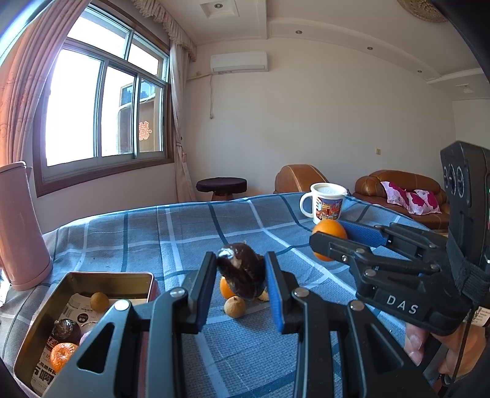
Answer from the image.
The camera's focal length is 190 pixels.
Measure the width of the dark fruit @ x=242, y=267 from the image. Roughly is fine.
-> 1 inch
Report the depth value at the small round tan fruit @ x=235, y=307.
(A) 4 inches (B) 7 inches
-> B
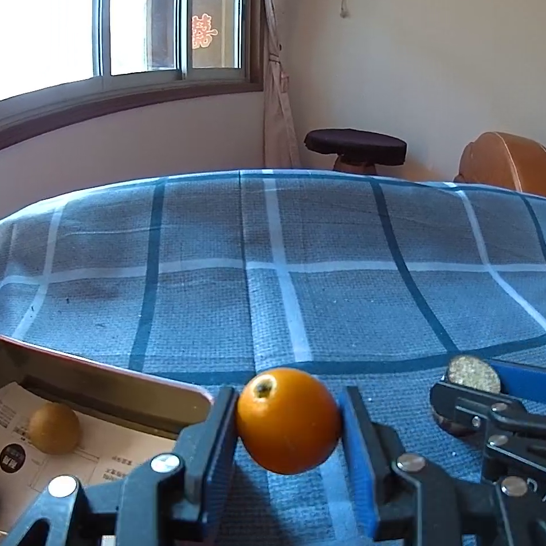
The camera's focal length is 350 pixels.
Report the depth value at the metal tray.
(A) 4 inches (B) 8 inches (C) 6 inches (D) 3 inches
-> C
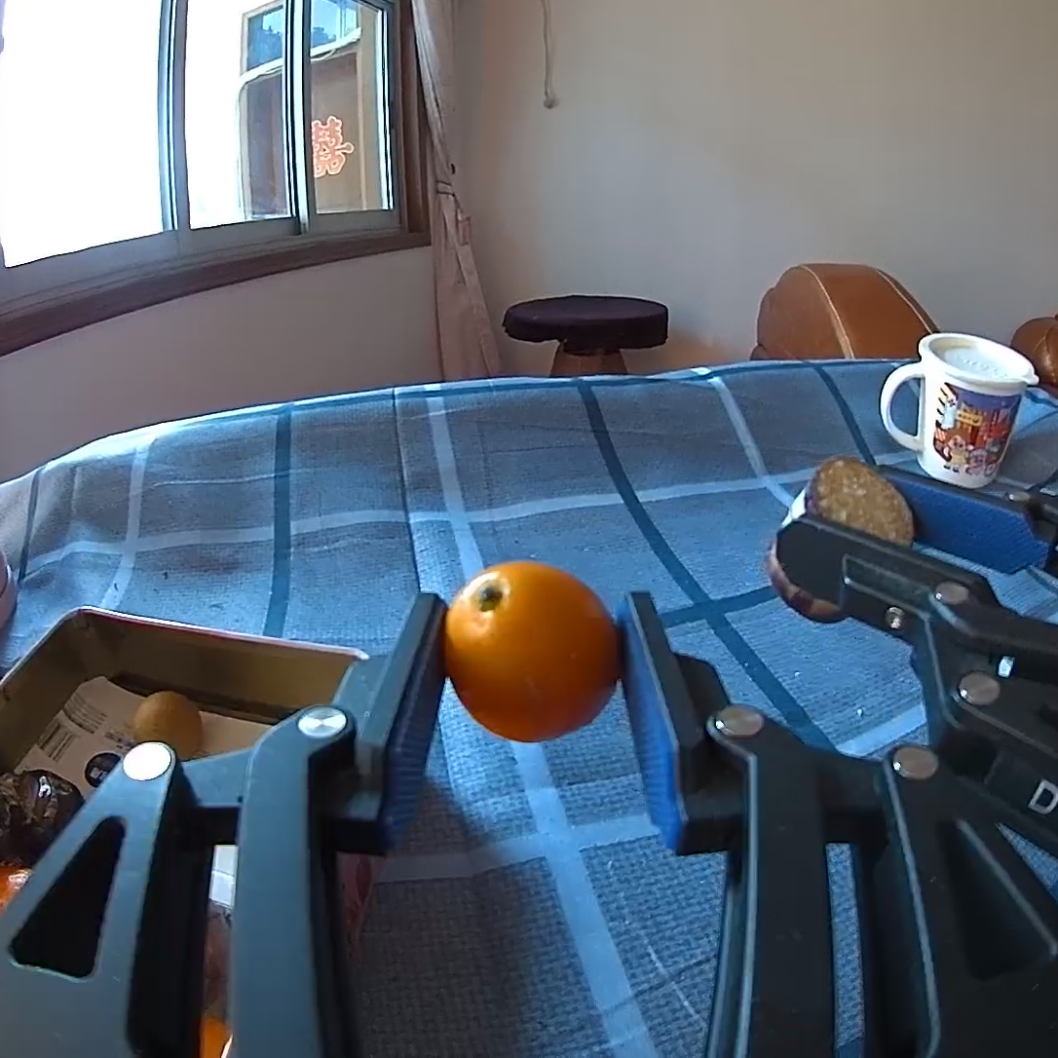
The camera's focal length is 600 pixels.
Report the depth value at the dark stool.
(A) 170 inches (B) 36 inches (C) 78 inches (D) 17 inches
-> C
